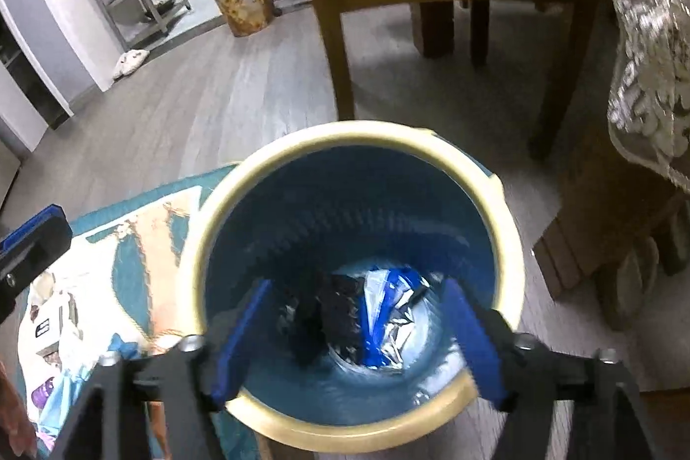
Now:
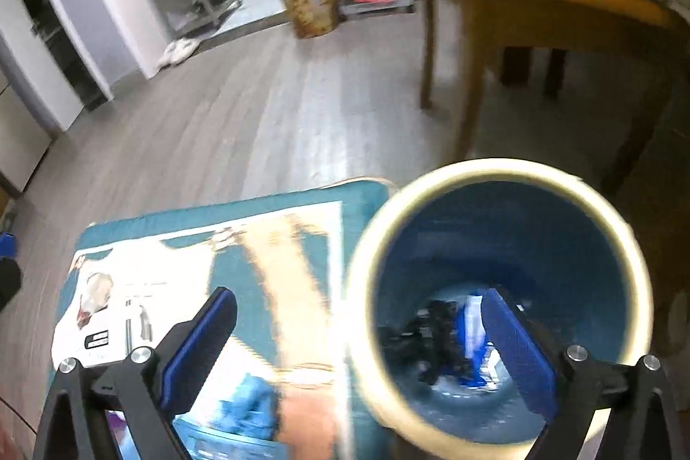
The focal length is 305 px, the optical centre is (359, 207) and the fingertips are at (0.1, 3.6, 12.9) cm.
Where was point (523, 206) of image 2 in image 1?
[387, 172]
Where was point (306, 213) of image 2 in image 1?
[177, 198]
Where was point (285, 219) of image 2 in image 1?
[163, 206]
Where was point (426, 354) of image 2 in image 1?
[316, 335]
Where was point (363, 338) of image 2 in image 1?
[190, 308]
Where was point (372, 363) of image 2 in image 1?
[194, 331]
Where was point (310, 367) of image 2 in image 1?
[169, 333]
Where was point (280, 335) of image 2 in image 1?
[152, 307]
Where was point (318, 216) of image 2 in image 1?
[185, 200]
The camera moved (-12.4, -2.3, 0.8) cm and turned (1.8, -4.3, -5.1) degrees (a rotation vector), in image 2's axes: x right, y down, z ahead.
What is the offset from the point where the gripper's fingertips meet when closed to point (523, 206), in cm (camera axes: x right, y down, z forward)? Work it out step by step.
Match in image 1: (387, 172)
Lens distortion: too large to triangulate
Estimated depth: about 27.2 cm
Right of the camera: about 16.2 cm
Down from the camera: about -0.1 cm
Offset = (right, down, depth) - fingertips = (16.2, -0.1, 27.2) - (0.1, 3.6, 12.9) = (16.1, -3.7, 14.3) cm
Between the fingers? no
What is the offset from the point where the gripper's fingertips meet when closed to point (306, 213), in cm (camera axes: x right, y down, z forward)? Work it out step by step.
Match in image 1: (177, 198)
Lens distortion: too large to triangulate
Estimated depth: about 30.2 cm
Right of the camera = (x - centre x) * depth / focal length = (306 - 359) * 30.2 / 305 = -5.2 cm
Down from the camera = (y - centre y) * depth / focal length = (213 - 207) * 30.2 / 305 = 0.6 cm
Offset = (right, down, depth) - fingertips = (-5.2, 0.6, 30.2) - (0.1, 3.6, 12.9) = (-5.3, -3.0, 17.3) cm
Between the fingers? no
